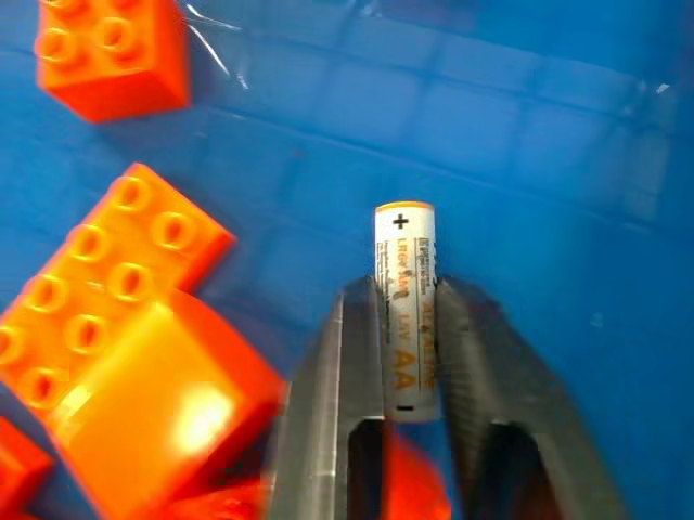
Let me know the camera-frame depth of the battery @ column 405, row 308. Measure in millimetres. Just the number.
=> 93
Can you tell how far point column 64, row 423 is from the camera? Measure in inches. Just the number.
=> 3
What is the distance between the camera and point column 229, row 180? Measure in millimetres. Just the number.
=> 121
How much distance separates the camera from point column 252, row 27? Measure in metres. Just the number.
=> 0.13
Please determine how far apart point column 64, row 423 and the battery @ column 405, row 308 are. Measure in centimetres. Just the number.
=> 7
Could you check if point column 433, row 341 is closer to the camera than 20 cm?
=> yes
